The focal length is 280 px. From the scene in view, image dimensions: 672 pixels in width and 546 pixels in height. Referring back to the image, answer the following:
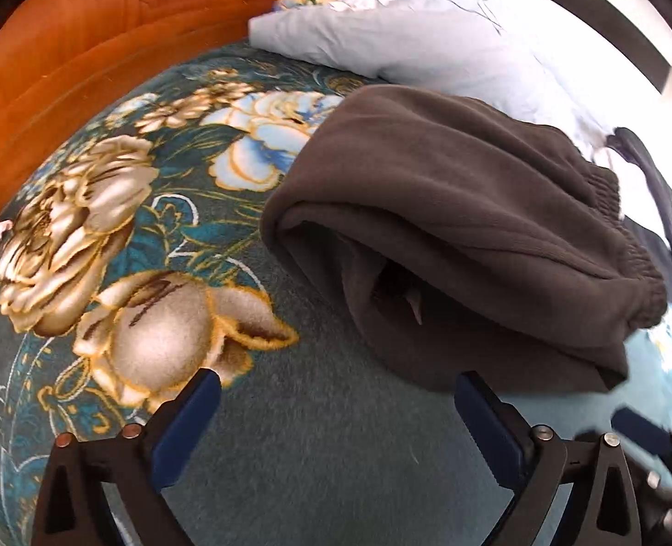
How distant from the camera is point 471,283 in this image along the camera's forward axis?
0.283 feet

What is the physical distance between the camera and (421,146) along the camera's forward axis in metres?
0.094

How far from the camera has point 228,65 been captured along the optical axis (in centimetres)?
35.9

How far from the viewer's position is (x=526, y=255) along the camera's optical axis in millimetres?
73

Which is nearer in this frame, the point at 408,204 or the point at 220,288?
the point at 408,204

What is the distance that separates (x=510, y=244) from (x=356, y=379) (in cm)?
9.2

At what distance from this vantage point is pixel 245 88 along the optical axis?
300mm

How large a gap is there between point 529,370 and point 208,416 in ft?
0.520

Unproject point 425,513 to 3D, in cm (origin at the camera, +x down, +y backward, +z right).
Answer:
(11.0, -9.1, 4.2)

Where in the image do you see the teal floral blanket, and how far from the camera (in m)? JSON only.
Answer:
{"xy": [321, 461], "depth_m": 0.105}

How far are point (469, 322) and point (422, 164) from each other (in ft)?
0.284

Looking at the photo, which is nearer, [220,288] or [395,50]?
[220,288]

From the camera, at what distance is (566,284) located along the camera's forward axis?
0.070 metres

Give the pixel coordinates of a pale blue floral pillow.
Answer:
(404, 43)

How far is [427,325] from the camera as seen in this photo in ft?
0.442

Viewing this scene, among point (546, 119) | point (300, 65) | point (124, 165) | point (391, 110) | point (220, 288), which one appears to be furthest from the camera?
point (300, 65)

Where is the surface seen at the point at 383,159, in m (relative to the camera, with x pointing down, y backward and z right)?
(-0.038, -0.090, 0.016)

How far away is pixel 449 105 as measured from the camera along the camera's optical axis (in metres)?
0.121

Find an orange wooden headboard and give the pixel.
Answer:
(68, 61)

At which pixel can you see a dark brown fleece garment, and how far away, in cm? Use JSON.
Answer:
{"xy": [464, 222], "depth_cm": 7.6}

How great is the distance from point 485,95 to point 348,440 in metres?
0.424
